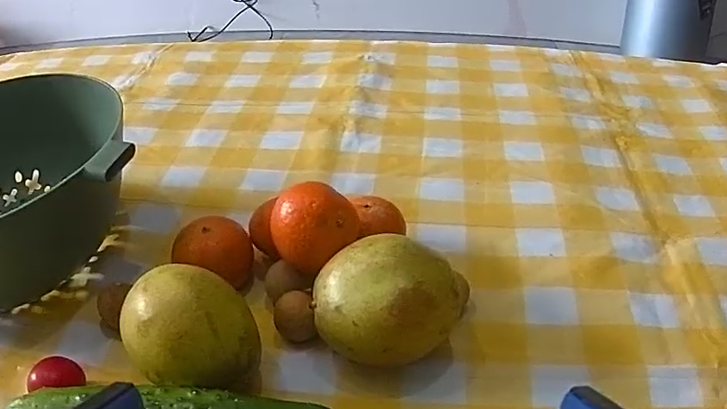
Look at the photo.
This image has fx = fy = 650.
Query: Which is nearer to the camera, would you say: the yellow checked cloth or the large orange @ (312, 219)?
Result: large orange
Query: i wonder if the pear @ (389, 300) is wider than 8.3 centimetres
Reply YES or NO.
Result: NO
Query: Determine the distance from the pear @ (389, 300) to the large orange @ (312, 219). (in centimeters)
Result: 6.2
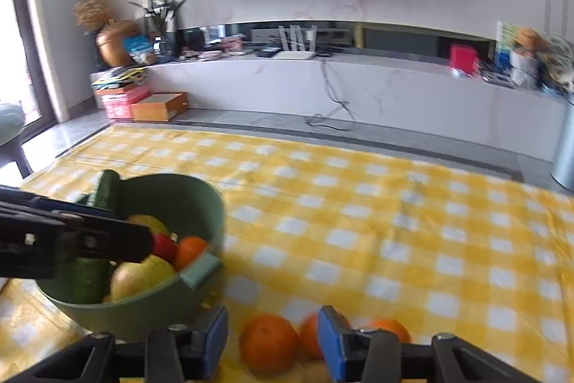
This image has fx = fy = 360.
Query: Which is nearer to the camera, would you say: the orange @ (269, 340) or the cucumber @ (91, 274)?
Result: orange
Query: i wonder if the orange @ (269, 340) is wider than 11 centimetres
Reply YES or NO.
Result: NO
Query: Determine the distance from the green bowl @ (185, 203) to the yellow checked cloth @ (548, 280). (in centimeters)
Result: 41.7
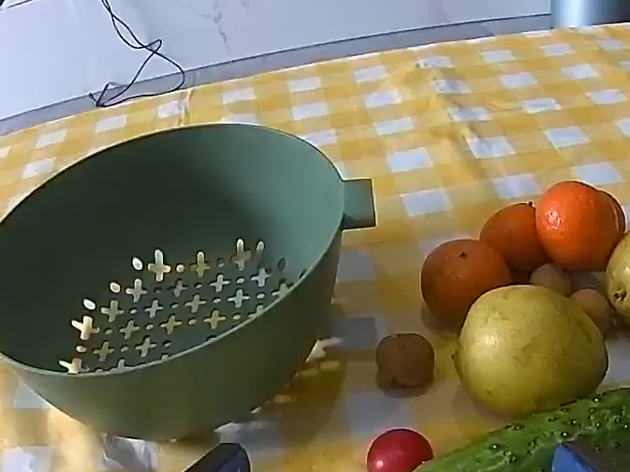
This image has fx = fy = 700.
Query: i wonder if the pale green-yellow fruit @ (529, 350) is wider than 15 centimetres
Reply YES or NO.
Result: NO
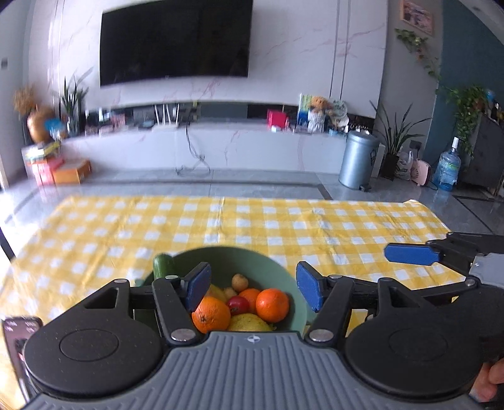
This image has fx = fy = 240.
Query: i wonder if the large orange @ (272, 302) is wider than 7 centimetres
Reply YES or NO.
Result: NO
